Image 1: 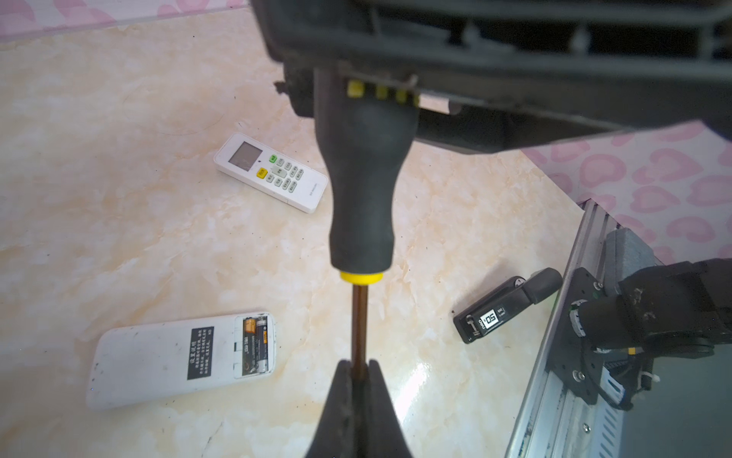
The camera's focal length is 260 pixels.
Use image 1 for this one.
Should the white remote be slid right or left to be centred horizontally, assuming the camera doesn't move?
Right

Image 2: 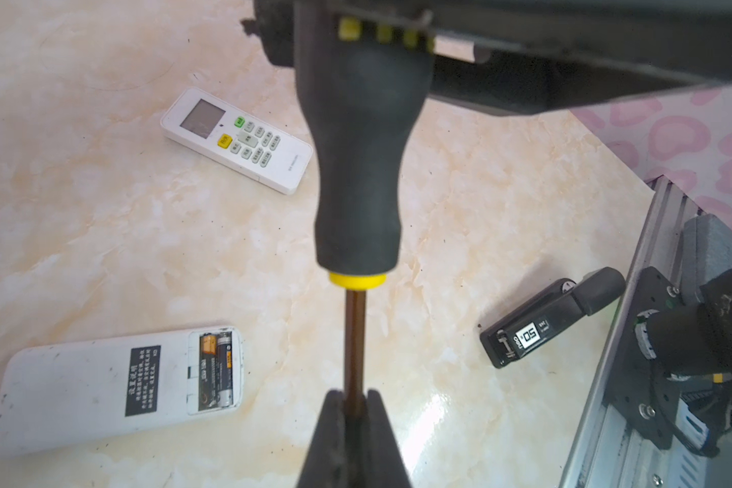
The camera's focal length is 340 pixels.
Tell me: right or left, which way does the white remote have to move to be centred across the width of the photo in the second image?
Right

